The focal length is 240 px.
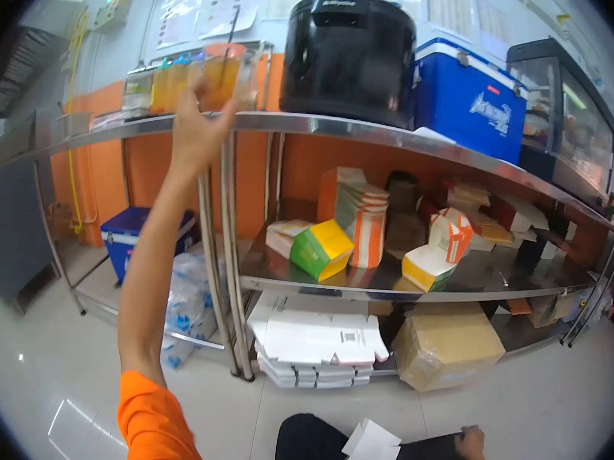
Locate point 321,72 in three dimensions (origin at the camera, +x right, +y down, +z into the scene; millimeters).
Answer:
(35, -394, 492)

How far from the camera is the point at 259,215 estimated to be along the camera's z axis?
1068 mm

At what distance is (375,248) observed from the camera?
2.019 feet

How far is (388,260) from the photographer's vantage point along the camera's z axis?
94.9 centimetres

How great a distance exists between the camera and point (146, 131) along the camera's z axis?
0.997m

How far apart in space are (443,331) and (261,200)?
3.041 feet

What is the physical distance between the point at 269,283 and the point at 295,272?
9.8cm

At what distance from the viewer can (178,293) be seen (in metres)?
0.723

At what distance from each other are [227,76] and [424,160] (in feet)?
2.687

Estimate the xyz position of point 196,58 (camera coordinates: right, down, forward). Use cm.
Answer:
(-35.6, -55.4, 54.4)

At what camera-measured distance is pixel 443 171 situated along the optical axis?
84.1 centimetres

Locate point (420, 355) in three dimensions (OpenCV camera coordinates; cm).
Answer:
(34.0, 37.9, 57.3)

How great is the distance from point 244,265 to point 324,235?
0.262 m

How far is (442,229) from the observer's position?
0.514 m

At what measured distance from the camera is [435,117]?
622mm

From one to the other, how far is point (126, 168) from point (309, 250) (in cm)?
137.8

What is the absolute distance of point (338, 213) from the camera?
0.651 metres
